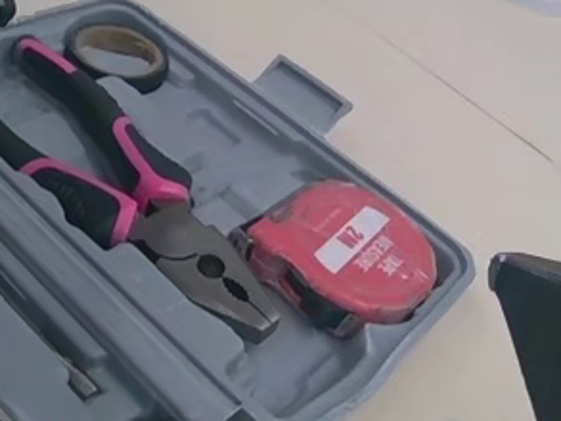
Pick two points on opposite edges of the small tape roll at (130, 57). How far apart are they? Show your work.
True size: about 4.5 cm
Edges: (68, 35), (167, 71)
Apparent size = sqrt((167 - 68)^2 + (71 - 35)^2) = 105 px
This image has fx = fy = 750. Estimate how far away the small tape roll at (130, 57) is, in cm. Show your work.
Distance = focal length * true size / apparent size = 750 * 4.5 / 105 = 32.1 cm
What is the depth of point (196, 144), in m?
0.297
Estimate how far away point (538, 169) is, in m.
0.375
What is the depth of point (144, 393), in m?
0.202
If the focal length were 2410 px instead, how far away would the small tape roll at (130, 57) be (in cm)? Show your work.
Distance = focal length * true size / apparent size = 2410 * 4.5 / 105 = 103.3 cm
